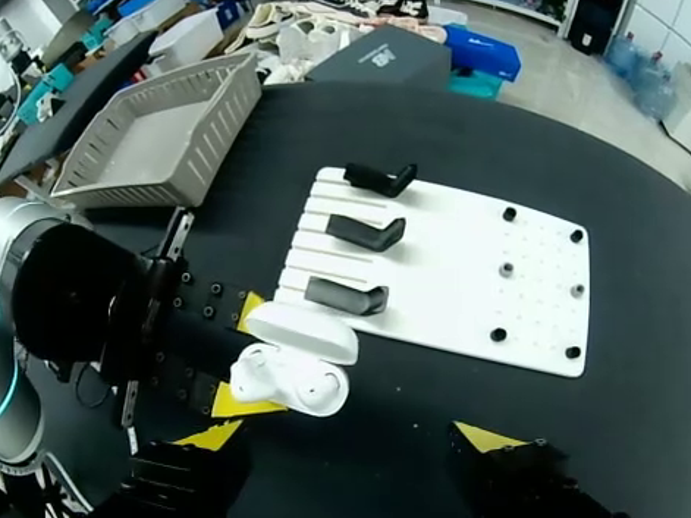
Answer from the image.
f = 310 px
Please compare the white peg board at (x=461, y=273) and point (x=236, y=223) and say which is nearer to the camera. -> white peg board at (x=461, y=273)
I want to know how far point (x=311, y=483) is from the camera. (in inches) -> 8.5
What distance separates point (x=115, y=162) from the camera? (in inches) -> 17.5
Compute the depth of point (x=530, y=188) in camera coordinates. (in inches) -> 11.7
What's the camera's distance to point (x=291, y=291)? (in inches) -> 11.0
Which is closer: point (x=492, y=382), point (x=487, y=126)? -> point (x=492, y=382)
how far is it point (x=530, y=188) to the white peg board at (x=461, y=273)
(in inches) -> 5.7
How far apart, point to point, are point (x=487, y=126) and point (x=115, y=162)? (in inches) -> 24.1
